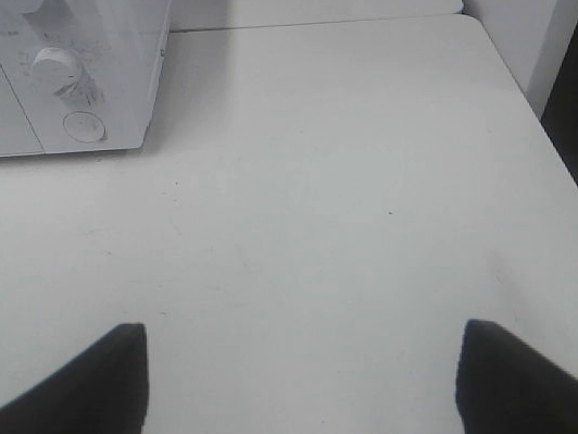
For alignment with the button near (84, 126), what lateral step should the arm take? left by 19.1 cm
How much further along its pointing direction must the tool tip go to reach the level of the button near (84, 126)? 39.9 cm
